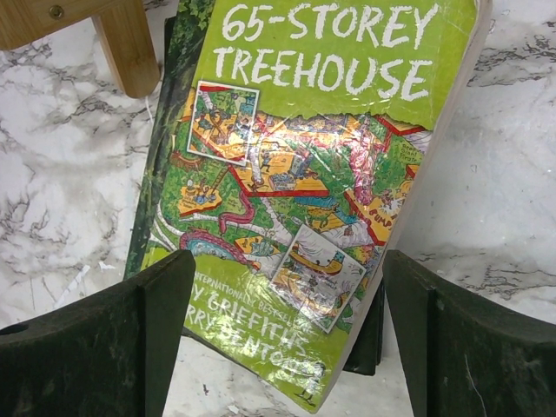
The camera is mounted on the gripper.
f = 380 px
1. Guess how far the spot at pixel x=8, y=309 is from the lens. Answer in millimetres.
378
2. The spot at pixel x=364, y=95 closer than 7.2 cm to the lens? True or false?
False
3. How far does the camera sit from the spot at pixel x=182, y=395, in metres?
0.296
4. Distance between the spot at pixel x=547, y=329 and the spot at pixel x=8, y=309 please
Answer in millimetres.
446
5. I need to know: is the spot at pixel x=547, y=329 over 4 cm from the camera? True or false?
True
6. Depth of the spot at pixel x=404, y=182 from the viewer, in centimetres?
15.2
